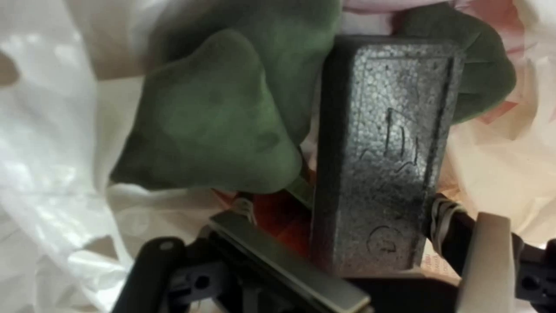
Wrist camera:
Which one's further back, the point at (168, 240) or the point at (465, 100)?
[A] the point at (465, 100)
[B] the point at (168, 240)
A
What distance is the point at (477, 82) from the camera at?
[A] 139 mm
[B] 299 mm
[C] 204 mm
A
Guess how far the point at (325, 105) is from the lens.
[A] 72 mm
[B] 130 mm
B
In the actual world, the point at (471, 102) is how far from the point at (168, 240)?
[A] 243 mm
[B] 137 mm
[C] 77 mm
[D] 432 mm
B
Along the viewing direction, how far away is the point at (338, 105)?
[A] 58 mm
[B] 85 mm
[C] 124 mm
C
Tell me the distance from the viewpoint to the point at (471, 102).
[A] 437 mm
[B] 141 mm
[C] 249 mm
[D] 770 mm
B
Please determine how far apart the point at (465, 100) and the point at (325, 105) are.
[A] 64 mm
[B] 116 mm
A
